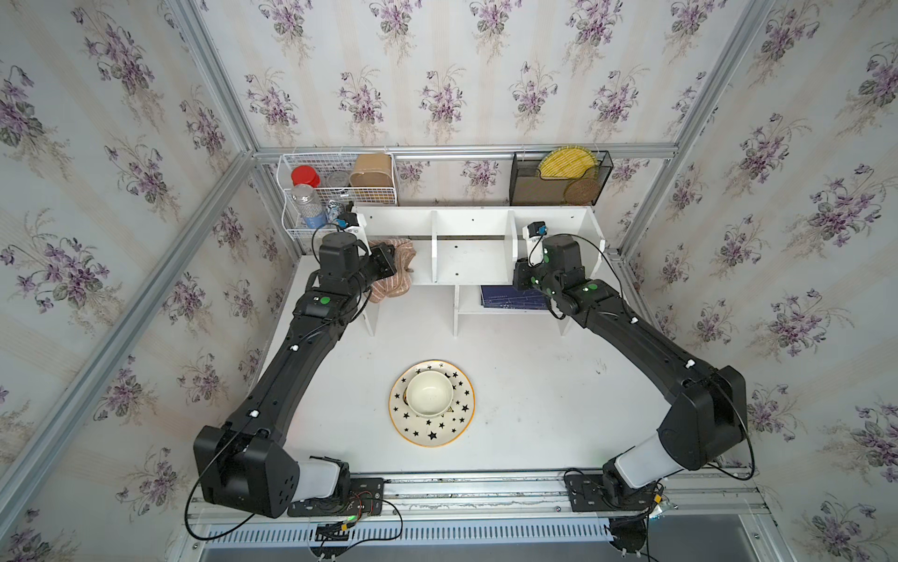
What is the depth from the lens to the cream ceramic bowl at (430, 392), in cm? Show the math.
Actual size ≈ 11.9 cm
Opposite edges: (406, 392), (453, 392)
Apparent size = 453 - 406 = 47 px
Focal length ≈ 340 px
Distance from the camera = focal length × actual size / apparent size = 340 × 11.9 / 47 = 86.1 cm
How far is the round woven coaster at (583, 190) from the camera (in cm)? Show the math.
Actual size ≈ 10.0 cm
Opposite edges: (566, 190), (600, 190)
Apparent size = 600 - 566 = 34 px
Distance from the camera = focal length × actual size / apparent size = 340 × 10.0 / 34 = 100.0 cm
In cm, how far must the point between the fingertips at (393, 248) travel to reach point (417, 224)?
12.9
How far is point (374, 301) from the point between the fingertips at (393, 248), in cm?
12.9
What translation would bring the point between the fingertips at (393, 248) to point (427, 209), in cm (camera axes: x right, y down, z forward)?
7.4, -9.9, 5.3
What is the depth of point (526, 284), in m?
0.753
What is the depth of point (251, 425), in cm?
40.9
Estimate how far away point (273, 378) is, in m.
0.452
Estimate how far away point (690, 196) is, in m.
0.971
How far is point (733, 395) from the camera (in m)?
0.438
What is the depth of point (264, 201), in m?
1.048
